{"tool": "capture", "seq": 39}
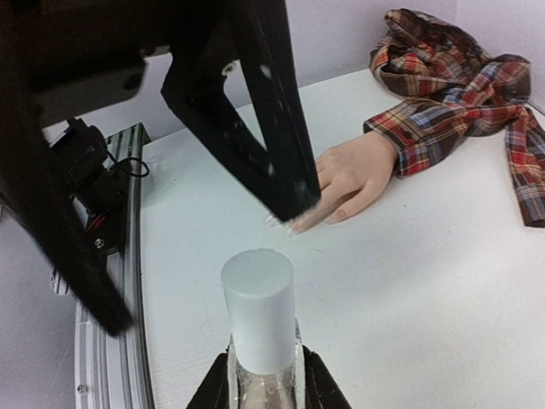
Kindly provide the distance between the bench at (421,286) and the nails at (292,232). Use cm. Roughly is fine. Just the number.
16

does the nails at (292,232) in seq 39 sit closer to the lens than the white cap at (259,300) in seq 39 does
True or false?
false

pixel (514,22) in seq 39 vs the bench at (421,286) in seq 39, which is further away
pixel (514,22) in seq 39

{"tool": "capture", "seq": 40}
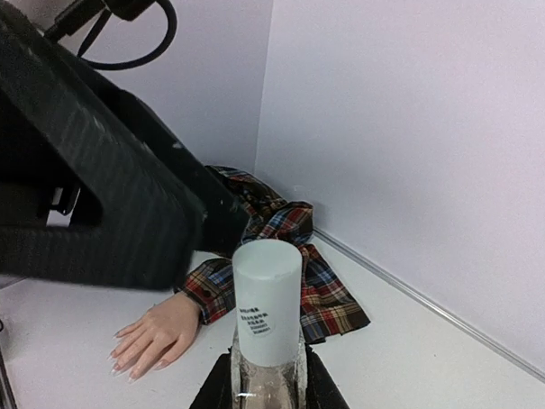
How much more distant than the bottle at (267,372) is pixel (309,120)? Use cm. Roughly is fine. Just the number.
64

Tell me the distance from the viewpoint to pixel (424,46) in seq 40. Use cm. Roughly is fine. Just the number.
47

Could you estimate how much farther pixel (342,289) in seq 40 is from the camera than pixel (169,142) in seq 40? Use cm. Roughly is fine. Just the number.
47

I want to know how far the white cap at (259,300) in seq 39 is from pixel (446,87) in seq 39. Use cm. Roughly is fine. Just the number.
49

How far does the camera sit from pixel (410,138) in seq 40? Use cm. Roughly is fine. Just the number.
55

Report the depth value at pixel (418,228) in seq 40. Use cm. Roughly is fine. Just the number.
59

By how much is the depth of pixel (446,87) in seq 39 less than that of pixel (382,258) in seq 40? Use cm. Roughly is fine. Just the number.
26

